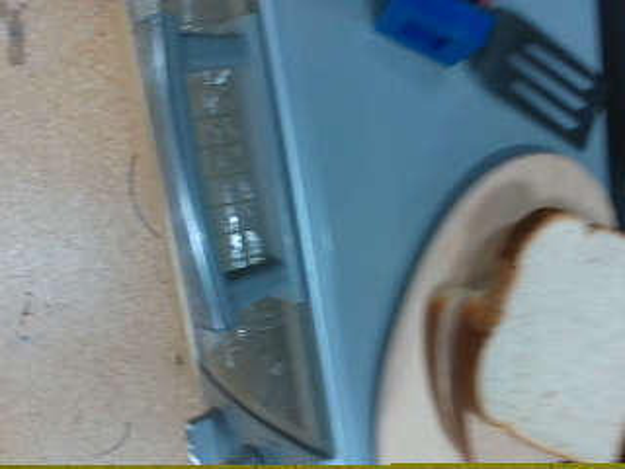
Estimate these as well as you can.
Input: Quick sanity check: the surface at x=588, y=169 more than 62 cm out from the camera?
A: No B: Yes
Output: A
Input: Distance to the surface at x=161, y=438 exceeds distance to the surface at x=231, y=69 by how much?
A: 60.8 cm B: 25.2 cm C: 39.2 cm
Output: B
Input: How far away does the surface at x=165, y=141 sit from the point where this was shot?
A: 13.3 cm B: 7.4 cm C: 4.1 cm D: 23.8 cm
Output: D
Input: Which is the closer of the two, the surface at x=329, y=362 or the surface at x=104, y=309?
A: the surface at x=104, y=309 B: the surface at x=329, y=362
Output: B
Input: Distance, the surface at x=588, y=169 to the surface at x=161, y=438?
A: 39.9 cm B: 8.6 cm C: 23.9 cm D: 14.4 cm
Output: A
